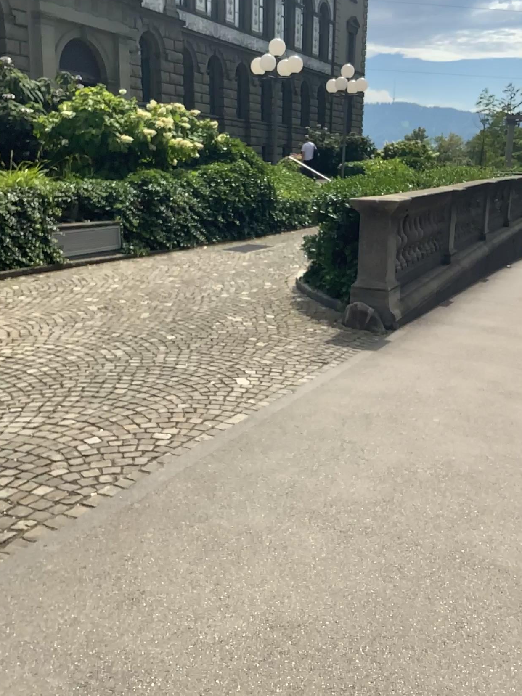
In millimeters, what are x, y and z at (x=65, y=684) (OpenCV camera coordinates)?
(-557, 957, 1963)

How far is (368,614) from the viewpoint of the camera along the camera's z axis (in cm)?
232

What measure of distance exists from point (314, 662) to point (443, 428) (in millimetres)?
2321

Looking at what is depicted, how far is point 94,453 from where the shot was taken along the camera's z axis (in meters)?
3.59

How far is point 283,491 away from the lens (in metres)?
3.22

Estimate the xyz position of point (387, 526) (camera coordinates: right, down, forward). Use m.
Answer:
(0.55, 0.77, 2.93)

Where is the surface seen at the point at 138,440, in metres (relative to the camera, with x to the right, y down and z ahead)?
(-0.68, 0.52, 3.77)

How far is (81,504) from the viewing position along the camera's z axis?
3.05 m

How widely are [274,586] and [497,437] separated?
2.13 meters

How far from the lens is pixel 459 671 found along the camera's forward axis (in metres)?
2.09

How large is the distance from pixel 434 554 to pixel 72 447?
1977 millimetres

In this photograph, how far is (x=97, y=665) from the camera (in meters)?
2.04

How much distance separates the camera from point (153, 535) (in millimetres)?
2775

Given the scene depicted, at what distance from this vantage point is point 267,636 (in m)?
2.19

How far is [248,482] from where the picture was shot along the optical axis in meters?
3.31

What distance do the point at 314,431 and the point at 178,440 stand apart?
806 millimetres

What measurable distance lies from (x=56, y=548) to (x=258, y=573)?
79cm
